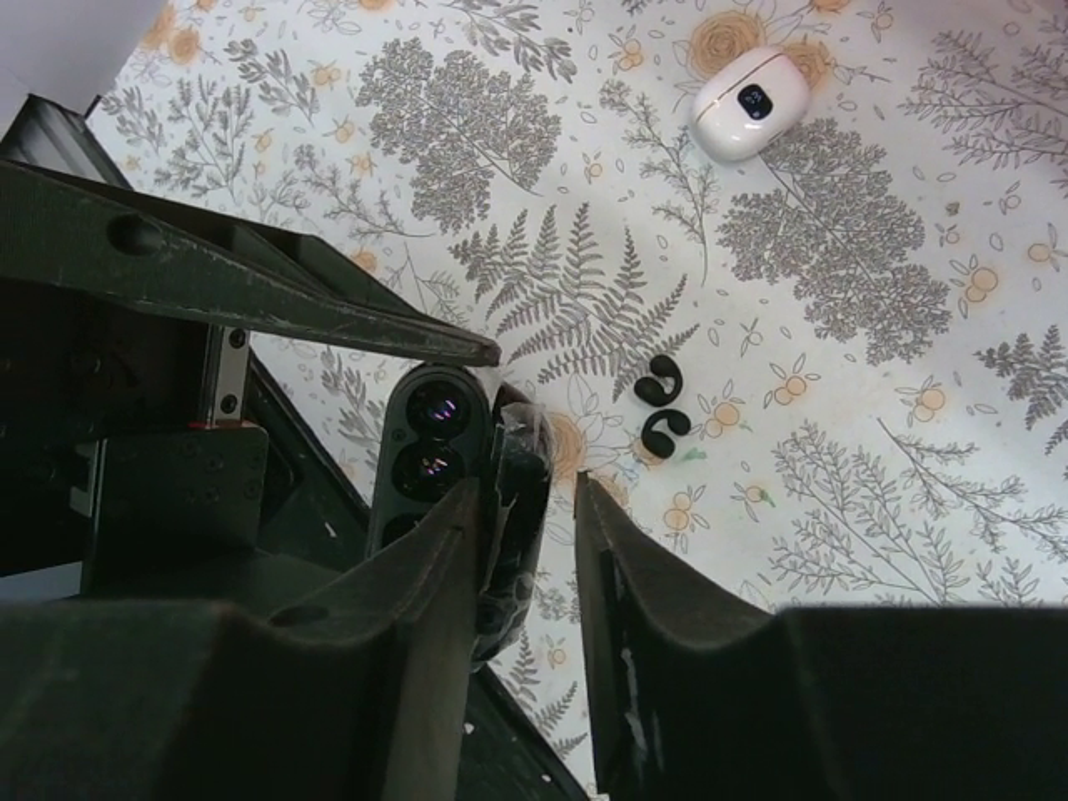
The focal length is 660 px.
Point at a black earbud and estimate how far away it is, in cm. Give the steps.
Pixel: (651, 391)
Opposite edges: (647, 403), (675, 362)
Span in the image = √((675 − 647)² + (403 − 362)²) = 50 px
Actual span ≈ 2.7 cm
Distance = focal length × actual span ÷ span in the image = 660 × 2.7 ÷ 50 = 35.6 cm
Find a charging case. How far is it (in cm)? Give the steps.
Pixel: (755, 99)
Opposite edges: (719, 72), (773, 137)
Span in the image = √((773 − 719)² + (137 − 72)²) = 85 px
Actual span ≈ 4.4 cm
Distance = focal length × actual span ÷ span in the image = 660 × 4.4 ÷ 85 = 34.2 cm
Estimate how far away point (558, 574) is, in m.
0.367
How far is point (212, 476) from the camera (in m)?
0.188
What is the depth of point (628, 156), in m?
0.366
